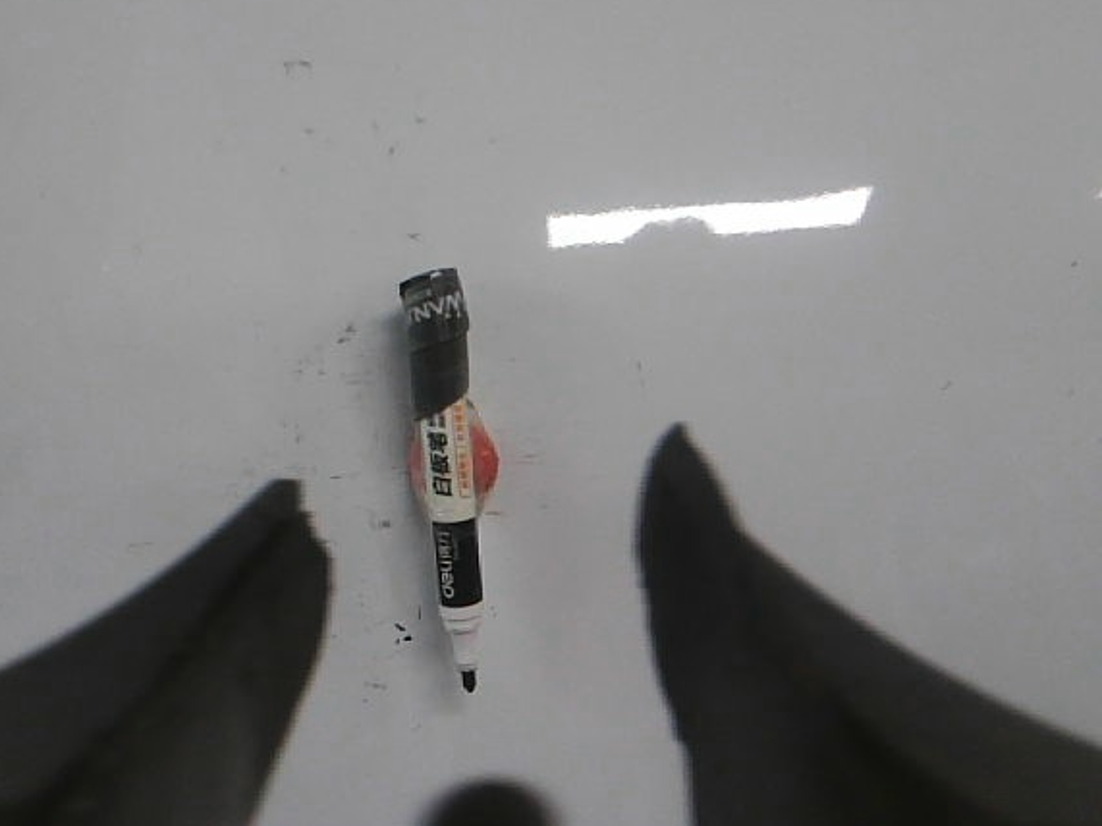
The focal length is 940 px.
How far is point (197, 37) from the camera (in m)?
0.33
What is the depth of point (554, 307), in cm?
33.0
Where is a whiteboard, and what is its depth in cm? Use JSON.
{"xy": [99, 199], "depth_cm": 32.9}
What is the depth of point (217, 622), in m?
0.09
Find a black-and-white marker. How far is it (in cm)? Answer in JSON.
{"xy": [442, 468], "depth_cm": 30.6}
